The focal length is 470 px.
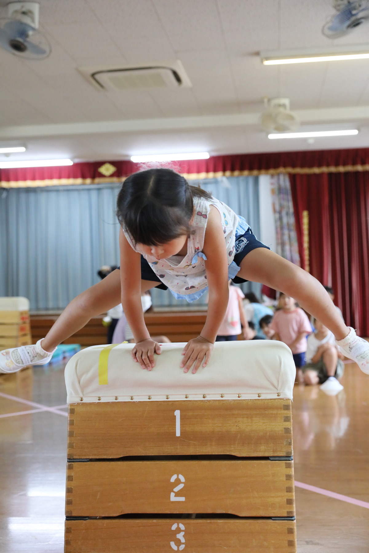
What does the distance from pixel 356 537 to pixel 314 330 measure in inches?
136

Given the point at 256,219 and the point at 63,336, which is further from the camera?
the point at 256,219

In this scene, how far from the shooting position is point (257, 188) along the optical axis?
23.2 ft

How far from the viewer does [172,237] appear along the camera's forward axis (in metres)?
1.21

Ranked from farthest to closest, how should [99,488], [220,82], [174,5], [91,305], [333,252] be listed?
[333,252] → [220,82] → [174,5] → [91,305] → [99,488]

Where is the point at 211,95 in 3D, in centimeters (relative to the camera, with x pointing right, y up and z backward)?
(28, 185, -481)

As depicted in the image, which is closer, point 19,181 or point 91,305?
point 91,305

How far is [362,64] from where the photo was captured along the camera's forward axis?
4184 mm

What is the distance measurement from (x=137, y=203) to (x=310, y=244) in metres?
6.11

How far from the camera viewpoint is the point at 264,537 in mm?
1167

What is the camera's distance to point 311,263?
273 inches

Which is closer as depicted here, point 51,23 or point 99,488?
point 99,488

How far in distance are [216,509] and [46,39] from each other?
3.10 m

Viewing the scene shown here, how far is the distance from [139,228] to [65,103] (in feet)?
14.0

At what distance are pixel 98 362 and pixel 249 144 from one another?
18.4 feet

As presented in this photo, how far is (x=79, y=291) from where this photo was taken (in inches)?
285

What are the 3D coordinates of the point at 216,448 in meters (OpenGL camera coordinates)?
(0.08, -0.44, -1.21)

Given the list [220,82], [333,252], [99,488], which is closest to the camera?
[99,488]

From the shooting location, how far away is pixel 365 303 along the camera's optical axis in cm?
689

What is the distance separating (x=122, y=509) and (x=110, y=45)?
3557 mm

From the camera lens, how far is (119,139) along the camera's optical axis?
19.7ft

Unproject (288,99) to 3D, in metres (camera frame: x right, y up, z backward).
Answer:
(1.10, 1.88, -4.97)

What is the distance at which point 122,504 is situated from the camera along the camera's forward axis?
3.95 ft
